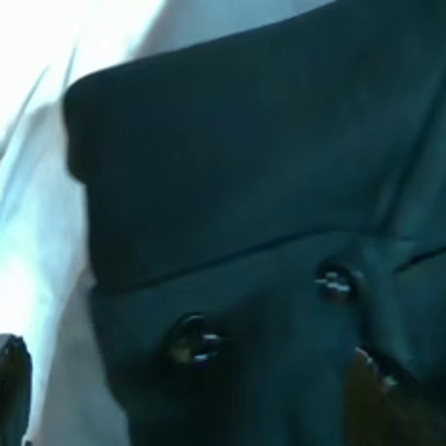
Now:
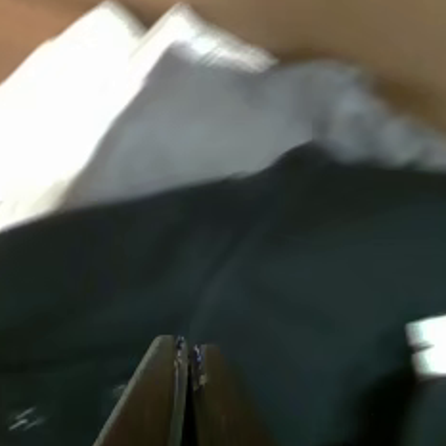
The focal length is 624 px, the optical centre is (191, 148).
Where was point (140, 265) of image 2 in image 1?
[290, 106]
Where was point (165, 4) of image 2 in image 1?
out of view
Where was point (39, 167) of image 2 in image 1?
[94, 11]
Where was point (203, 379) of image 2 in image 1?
on the gripper
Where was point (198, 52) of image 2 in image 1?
out of view
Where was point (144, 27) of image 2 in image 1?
out of view
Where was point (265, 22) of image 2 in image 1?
out of view
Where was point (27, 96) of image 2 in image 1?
out of view
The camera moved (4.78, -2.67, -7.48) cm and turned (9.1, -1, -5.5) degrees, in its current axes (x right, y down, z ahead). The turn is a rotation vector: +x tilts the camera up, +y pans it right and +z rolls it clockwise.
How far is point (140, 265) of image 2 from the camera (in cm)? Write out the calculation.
Same point in image 1: (290, 106)
Lens distortion: small
Corrected for the turn = (290, 106) rotated by (-9.1, 1, 5.5) degrees = (300, 216)
Shift in x = 300 − 140 = 160 px
Pixels from centre = 300 − 191 = 109 px
Depth = (focal length × move right − pixels from centre × move ahead) ÷ shift = (624 × 4.78 − 109 × (-7.48)) ÷ 160 = (2982.72 − (-815.32)) ÷ 160 = 3798.04 ÷ 160 = 23.7 cm
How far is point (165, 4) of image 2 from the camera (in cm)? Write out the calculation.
Same point in image 1: out of view, so can't triangulate
Depth ≈ 32.9 cm
